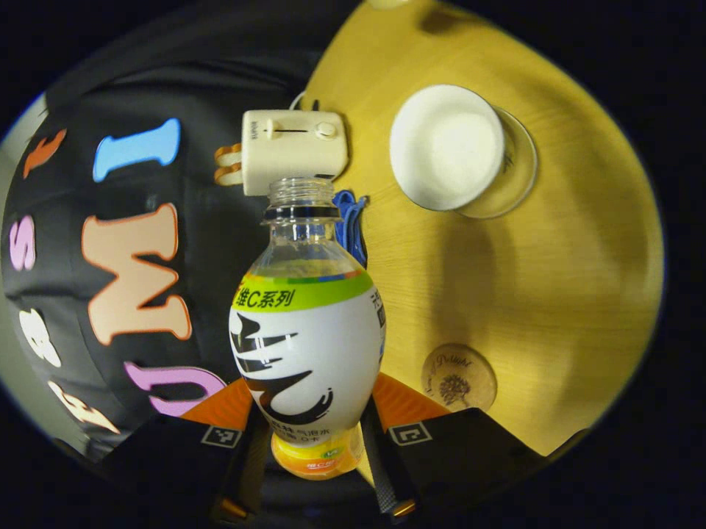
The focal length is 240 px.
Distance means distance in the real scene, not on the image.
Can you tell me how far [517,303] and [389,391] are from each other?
0.415 feet

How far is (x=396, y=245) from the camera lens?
0.291 metres

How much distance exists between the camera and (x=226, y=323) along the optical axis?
1.778 ft

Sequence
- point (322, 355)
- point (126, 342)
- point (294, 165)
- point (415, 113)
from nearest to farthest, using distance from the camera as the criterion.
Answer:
point (322, 355), point (415, 113), point (294, 165), point (126, 342)

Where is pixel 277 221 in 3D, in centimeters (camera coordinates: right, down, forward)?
(-2.9, -1.9, 8.6)

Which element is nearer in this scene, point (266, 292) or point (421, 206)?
point (266, 292)

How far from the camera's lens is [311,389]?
6.7cm

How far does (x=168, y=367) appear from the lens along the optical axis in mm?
446

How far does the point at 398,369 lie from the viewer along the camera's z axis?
303 mm

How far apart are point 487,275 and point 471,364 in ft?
0.312

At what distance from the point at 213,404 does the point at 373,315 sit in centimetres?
8.6

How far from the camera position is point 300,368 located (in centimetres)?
6.5

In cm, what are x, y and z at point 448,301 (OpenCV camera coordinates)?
(9.7, 4.1, 22.2)

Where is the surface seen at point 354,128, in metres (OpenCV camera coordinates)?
(0.011, -0.257, 0.333)

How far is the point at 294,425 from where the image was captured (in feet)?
0.241

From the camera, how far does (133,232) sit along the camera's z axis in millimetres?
394

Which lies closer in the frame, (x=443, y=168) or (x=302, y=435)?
(x=302, y=435)

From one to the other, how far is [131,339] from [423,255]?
706 mm

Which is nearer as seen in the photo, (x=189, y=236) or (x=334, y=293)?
(x=334, y=293)

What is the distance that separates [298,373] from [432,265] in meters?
0.204

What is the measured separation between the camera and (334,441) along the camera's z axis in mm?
85

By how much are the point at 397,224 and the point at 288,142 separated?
0.682 ft

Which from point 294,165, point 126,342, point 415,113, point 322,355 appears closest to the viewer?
point 322,355
